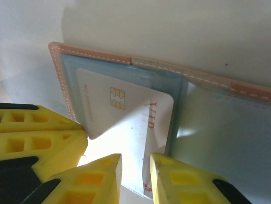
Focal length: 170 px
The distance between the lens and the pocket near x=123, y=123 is 9.0 centimeters.
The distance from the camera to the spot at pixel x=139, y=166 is 10.2 centimeters.
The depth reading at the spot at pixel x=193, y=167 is 7.3 centimeters.
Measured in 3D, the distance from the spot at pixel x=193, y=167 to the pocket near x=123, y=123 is 4.1 centimeters.
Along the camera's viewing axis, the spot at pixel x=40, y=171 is 8.1 centimeters out.
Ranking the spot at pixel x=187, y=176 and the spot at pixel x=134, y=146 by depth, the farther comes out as the spot at pixel x=134, y=146.
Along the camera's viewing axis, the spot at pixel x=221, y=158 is 7.7 centimeters out.
